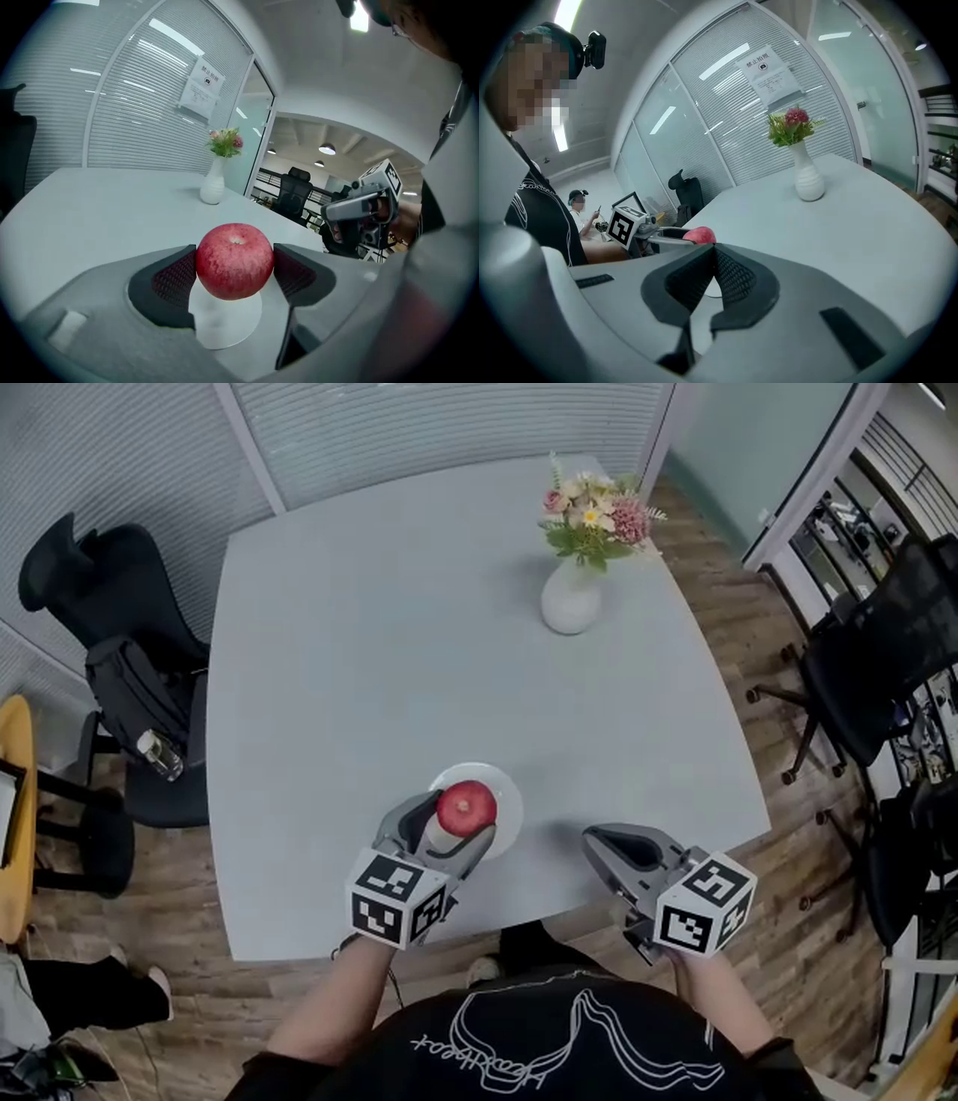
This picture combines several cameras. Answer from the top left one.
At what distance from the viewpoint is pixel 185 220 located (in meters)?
0.31

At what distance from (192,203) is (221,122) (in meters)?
0.97

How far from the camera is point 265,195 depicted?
2476mm

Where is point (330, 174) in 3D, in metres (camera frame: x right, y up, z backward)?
(3.608, 0.663, -3.766)

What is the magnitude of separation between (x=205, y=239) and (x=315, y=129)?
458.4 cm

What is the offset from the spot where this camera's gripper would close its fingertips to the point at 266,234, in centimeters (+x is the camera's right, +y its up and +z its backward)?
(8.9, -9.8, -26.4)

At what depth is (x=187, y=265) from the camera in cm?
6.7

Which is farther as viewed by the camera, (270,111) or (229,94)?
(270,111)

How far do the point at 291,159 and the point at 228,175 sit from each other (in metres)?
3.73

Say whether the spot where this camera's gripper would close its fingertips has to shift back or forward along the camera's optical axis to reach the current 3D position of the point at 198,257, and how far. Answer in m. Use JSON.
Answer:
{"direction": "back", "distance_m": 0.034}

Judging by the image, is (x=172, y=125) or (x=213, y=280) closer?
(x=213, y=280)

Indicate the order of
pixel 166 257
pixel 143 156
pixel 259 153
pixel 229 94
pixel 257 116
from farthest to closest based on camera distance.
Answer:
pixel 259 153
pixel 257 116
pixel 229 94
pixel 143 156
pixel 166 257

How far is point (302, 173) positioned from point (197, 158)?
155.4cm

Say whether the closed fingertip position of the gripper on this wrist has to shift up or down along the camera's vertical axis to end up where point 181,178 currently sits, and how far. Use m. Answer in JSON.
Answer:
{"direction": "up", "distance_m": 0.134}

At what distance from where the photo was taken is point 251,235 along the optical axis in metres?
0.09

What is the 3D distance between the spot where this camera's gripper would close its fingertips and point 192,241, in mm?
191

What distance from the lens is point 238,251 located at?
2.79 inches

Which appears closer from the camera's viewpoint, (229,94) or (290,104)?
(229,94)

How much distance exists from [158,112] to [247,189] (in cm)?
179.9

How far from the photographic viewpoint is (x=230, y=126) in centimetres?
115.7

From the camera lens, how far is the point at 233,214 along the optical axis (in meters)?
0.45

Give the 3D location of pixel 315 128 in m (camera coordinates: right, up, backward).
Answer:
(2.607, 2.102, -3.139)

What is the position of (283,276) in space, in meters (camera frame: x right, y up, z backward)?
(0.033, -0.064, -0.069)

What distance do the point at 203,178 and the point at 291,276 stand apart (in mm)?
891

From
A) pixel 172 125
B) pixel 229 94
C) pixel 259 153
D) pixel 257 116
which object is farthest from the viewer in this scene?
pixel 259 153

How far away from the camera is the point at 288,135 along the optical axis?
387.2 centimetres

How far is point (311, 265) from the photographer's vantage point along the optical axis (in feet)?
0.16
